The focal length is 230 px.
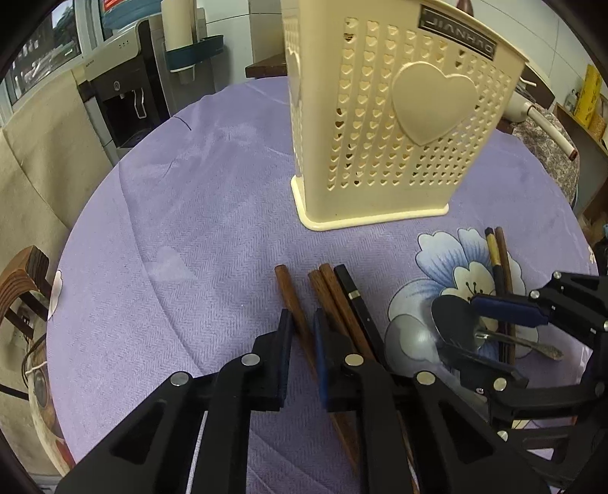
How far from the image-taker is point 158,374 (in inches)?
4.19

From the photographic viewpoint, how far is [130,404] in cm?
9.3

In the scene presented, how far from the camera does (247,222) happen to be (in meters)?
0.164

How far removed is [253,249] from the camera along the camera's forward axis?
152mm

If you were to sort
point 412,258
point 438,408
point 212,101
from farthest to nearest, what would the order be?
point 212,101
point 412,258
point 438,408

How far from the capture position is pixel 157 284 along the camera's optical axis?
0.137m

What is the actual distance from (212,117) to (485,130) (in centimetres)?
30.1

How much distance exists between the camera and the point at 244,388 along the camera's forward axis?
0.216 feet

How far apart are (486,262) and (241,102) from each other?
0.354 meters

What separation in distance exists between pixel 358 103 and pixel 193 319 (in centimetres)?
14.5

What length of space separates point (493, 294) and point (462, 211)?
0.082 metres

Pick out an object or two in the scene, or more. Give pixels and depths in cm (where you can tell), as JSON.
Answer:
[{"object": "water dispenser", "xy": [125, 95]}, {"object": "cream perforated utensil holder", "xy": [391, 125], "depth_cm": 9.8}]

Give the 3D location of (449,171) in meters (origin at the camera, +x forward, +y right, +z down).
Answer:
(0.133, 0.102, -0.059)

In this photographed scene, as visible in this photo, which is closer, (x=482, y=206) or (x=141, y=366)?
(x=141, y=366)

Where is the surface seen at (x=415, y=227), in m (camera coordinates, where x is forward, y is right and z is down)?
(0.164, 0.086, -0.022)

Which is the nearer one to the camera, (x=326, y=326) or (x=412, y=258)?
(x=326, y=326)

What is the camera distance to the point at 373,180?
0.134 metres

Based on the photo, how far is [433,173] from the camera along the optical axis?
0.442 feet
